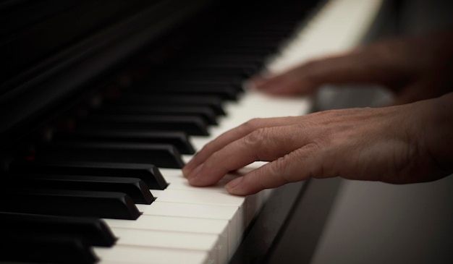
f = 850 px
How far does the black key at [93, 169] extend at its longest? 9 cm
